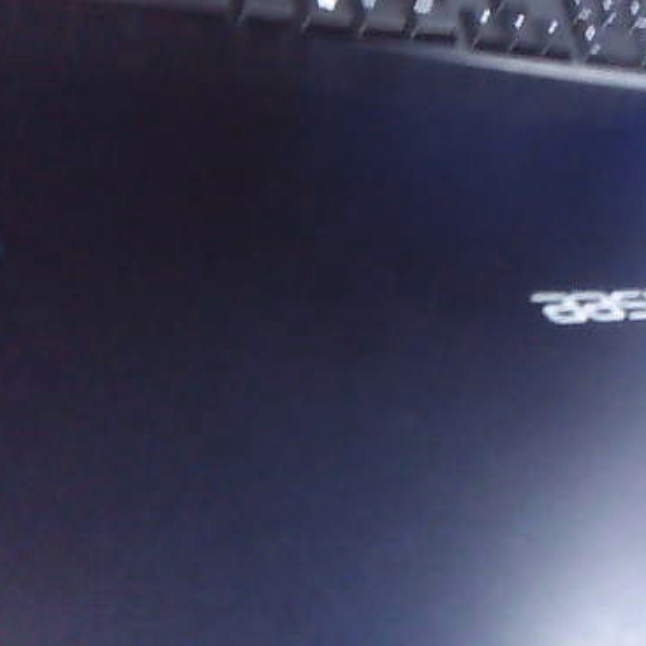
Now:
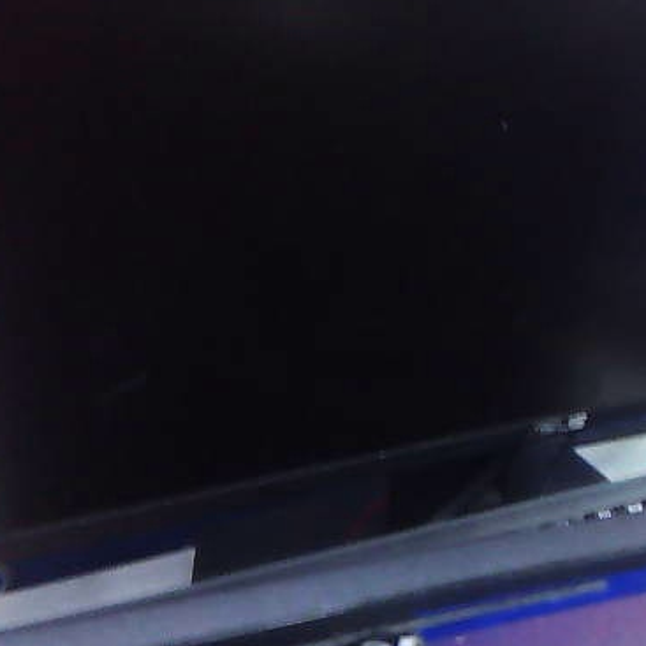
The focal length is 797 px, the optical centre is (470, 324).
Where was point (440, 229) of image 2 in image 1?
out of view
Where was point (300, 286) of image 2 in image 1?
out of view
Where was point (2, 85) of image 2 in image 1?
out of view
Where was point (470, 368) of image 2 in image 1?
out of view
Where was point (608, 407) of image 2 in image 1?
out of view
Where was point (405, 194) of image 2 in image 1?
out of view
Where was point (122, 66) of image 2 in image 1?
out of view
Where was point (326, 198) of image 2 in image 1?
out of view
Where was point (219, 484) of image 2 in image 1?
out of view
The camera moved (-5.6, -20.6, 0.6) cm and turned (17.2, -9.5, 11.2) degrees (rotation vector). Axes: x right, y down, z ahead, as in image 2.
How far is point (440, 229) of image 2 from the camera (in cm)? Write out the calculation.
Match in image 1: out of view, so can't triangulate
Estimated depth ~ 25.8 cm
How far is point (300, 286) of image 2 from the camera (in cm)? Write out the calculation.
Match in image 1: out of view, so can't triangulate
Estimated depth ~ 24.4 cm
